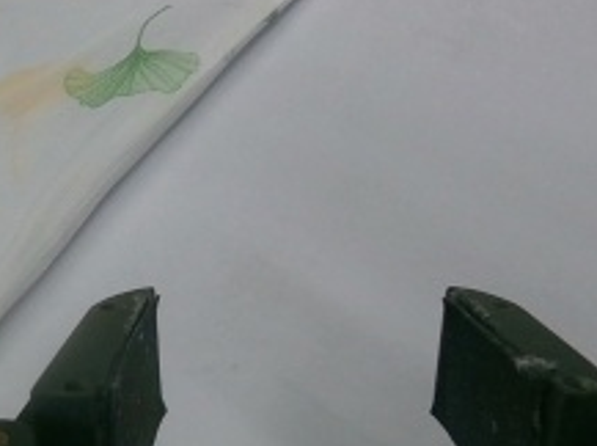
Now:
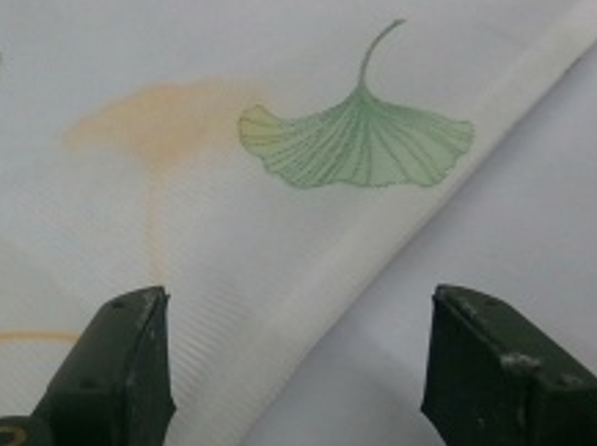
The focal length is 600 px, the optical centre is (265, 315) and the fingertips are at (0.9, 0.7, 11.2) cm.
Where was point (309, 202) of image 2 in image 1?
[101, 113]
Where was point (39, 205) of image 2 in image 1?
out of view
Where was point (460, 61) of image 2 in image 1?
[197, 21]
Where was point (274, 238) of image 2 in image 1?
[82, 139]
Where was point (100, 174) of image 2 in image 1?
out of view
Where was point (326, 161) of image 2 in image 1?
[111, 89]
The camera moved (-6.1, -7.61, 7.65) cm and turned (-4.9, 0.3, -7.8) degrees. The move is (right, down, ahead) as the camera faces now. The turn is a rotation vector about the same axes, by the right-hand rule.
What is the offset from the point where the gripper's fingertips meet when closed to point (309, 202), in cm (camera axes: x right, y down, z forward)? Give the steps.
Same point in image 1: (101, 113)
Lens distortion: small
With the camera's turn undone = (101, 113) rotated by (4.9, -0.3, 7.8) degrees = (125, 32)
Shift in x = 125 - 309 = -184 px
Pixels from centre = 125 - 265 = -140 px
Depth = (focal length * move right - pixels from centre * move ahead) / shift = (600 * (-6.1) - (-140) * 7.65) / (-184) = (-3660 - (-1071)) / (-184) = -2589 / (-184) = 14.1 cm
Right of the camera = (x - centre x) * depth / focal length = (309 - 265) * 14.1 / 600 = 1.0 cm
Down from the camera = (y - centre y) * depth / focal length = (202 - 315) * 14.1 / 600 = -2.7 cm
From the fingertips = (right, down, depth) - fingertips = (1.0, -2.7, 14.1) - (0.9, 0.7, 11.2) = (0.1, -3.4, 2.9) cm
Would closing now pinch that exact spot? no
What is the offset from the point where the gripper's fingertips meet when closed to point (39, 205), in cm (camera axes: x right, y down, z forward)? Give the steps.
Same point in image 1: out of view, so can't triangulate
Depth ≈ 15.2 cm
Right of the camera = (x - centre x) * depth / focal length = (39 - 265) * 15.2 / 600 = -5.7 cm
Down from the camera = (y - centre y) * depth / focal length = (205 - 315) * 15.2 / 600 = -2.8 cm
From the fingertips = (right, down, depth) - fingertips = (-5.7, -2.8, 15.2) - (0.9, 0.7, 11.2) = (-6.6, -3.5, 4.0) cm
Would closing now pinch that exact spot? no
